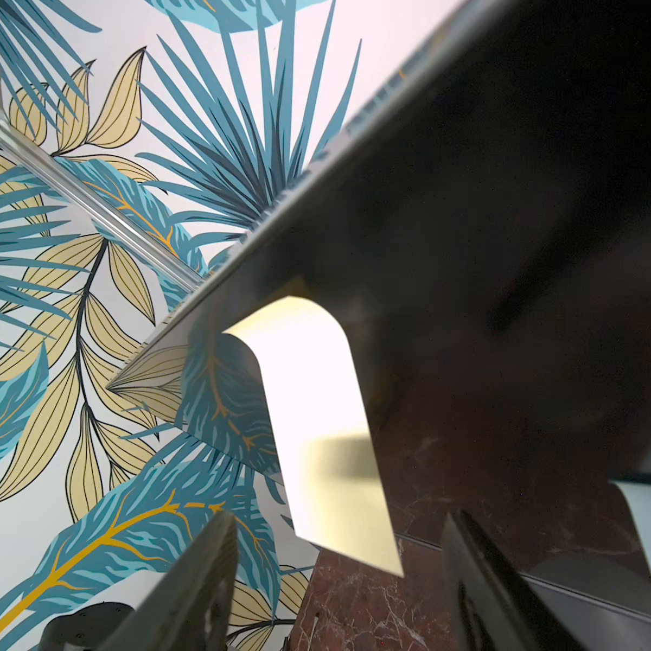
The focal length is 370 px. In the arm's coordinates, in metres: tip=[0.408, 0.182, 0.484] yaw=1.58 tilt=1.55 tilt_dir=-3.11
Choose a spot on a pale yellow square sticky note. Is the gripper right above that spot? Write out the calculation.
Pale yellow square sticky note: pixel (316, 394)
Where the gripper would land: (362, 543)
Gap right in the picture ~ 0.009 m, ignoring height (the point only appears left of the landing spot because of the viewpoint)
Gap up in the picture ~ 0.026 m
Picture right, in the arm's axes = (cos(yaw), sin(yaw)) = (cos(1.58), sin(1.58)) = (-0.009, 1.000)
Picture up, in the arm's axes = (-sin(yaw), cos(yaw)) = (-1.000, -0.009)
Move = gap right * picture right + gap up * picture up = 0.009 * (-0.009, 1.000) + 0.026 * (-1.000, -0.009) = (-0.026, 0.009) m
Target = tip + move = (0.408, 0.182) + (-0.026, 0.009) = (0.382, 0.191) m
Length of the move = sqrt((-0.026)**2 + 0.009**2) = 0.028 m
Lined up (within 0.02 m)? 0.028 >= 0.02, so no
